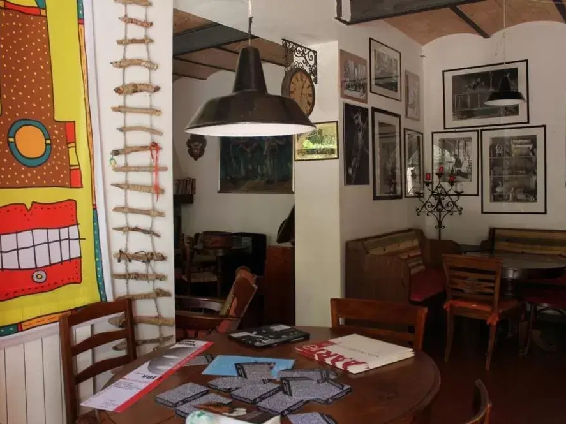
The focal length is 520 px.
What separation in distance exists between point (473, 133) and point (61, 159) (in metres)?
4.78

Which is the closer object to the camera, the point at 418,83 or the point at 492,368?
the point at 492,368

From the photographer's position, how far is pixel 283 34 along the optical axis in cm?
400

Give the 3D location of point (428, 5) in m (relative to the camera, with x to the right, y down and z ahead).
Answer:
(1.11, -1.58, 4.01)

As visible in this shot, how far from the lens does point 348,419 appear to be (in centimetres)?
148

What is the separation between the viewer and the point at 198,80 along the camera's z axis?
7.13 m

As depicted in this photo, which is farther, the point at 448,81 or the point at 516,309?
the point at 448,81

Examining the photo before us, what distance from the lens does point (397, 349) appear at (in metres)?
2.04

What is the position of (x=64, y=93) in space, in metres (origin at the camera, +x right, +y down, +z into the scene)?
(-0.99, -0.54, 2.37)

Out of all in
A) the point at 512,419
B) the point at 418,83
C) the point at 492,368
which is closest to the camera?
the point at 512,419

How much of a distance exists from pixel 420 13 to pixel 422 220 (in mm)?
2286

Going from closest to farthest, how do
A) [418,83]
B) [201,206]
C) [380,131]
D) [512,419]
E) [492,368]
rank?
[512,419], [492,368], [380,131], [418,83], [201,206]

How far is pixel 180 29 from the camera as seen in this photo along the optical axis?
5096 mm

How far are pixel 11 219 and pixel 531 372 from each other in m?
3.70

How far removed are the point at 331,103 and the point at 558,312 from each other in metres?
3.22

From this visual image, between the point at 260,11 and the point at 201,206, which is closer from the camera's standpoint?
the point at 260,11

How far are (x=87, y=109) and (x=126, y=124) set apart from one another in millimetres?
224

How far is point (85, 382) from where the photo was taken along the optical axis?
2555 mm

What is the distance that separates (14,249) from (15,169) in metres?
0.34

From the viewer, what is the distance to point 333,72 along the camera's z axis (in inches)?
168

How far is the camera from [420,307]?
237cm

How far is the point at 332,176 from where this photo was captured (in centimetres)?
431

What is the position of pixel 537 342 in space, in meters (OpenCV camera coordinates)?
(2.21, 1.14, 4.56)
